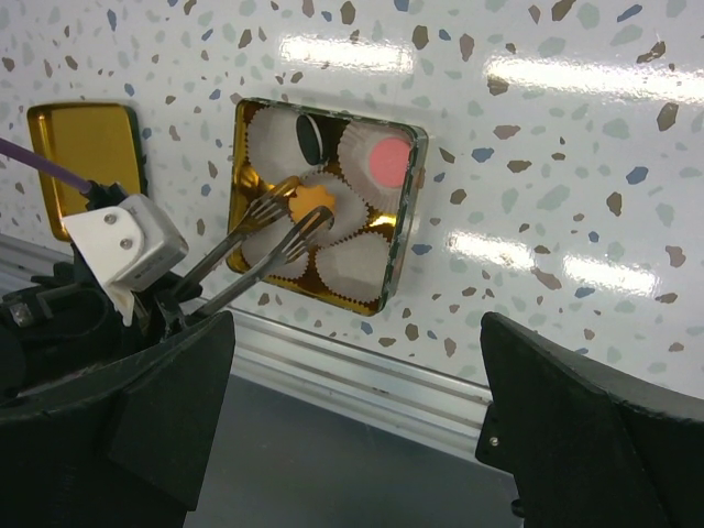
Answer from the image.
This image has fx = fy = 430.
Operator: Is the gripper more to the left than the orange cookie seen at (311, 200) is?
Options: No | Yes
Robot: No
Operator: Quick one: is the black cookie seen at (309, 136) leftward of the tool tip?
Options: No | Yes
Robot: Yes
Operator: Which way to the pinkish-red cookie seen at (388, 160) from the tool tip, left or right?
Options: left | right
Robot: right
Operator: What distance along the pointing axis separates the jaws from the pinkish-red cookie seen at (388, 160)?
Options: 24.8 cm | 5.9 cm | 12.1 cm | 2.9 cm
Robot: 24.8 cm
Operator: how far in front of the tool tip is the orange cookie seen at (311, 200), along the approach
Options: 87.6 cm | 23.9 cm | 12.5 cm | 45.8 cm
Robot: 23.9 cm
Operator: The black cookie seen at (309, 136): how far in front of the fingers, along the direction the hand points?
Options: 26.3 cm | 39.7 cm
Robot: 26.3 cm
